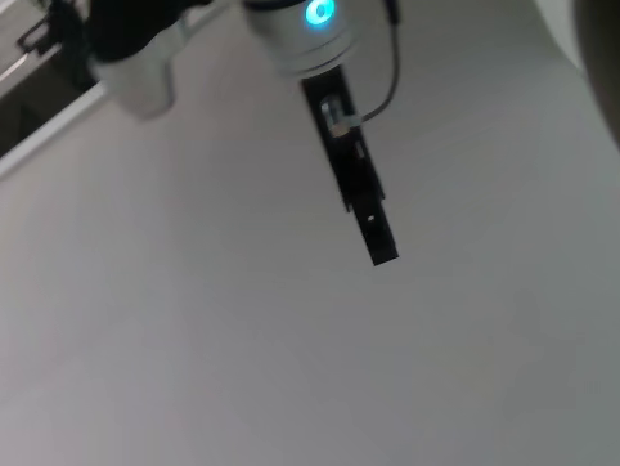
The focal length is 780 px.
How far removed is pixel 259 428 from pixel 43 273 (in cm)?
36.1

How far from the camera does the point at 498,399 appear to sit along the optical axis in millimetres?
558

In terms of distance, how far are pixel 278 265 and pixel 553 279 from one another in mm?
244

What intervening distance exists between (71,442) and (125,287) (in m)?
0.16

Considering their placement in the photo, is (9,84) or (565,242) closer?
(565,242)

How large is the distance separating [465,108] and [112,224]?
39.7 centimetres

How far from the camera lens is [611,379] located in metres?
0.53

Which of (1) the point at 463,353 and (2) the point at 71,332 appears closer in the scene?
(1) the point at 463,353

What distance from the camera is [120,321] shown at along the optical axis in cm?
77.2

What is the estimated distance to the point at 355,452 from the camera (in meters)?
0.58

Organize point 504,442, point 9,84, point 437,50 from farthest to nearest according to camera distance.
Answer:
point 9,84 > point 437,50 > point 504,442

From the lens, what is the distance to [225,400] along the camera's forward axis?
0.67 meters

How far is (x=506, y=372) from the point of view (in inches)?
22.23

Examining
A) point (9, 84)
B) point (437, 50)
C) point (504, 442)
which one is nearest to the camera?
point (504, 442)

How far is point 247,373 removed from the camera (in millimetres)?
668

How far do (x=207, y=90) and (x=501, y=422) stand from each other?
1.691 feet

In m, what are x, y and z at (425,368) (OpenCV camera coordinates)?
(0.086, 0.101, 0.580)

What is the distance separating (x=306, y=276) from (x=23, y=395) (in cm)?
32.3

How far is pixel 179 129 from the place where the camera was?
34.67 inches

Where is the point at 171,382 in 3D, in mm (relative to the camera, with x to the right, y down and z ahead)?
(-124, 135, 703)

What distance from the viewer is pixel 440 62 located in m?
0.74

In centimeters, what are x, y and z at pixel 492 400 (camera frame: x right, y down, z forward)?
(13.0, 12.0, 55.9)
